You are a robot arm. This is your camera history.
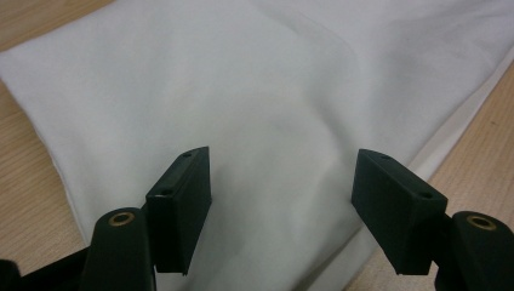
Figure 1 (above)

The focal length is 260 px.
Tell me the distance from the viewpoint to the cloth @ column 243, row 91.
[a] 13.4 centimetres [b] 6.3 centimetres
a
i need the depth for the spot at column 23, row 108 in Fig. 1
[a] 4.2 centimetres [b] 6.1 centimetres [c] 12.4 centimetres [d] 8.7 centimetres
c
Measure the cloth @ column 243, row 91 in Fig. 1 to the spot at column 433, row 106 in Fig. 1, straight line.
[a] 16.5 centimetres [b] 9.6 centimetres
b
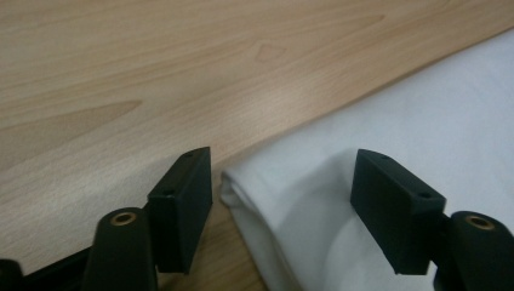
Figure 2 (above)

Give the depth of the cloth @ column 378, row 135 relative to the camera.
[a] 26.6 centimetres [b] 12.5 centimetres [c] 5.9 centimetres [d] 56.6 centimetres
b
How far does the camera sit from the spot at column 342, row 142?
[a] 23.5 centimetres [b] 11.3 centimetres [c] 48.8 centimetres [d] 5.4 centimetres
b
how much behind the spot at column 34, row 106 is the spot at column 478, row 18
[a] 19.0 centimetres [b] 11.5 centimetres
b
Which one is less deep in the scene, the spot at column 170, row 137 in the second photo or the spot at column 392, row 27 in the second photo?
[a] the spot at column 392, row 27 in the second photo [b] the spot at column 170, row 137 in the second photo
b
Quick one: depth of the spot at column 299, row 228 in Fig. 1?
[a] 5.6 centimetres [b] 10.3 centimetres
b
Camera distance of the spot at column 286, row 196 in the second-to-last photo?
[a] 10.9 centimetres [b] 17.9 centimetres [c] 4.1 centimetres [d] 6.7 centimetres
a
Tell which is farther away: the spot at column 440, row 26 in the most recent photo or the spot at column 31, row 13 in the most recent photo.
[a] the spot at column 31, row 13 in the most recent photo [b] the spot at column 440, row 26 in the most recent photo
b
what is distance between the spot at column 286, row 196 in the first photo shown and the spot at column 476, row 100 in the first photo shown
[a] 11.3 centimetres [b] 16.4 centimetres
a
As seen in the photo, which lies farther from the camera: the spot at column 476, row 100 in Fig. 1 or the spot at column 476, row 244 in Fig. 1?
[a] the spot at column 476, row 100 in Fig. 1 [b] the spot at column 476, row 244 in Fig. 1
a
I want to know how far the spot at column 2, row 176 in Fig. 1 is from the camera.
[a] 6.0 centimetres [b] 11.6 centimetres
b
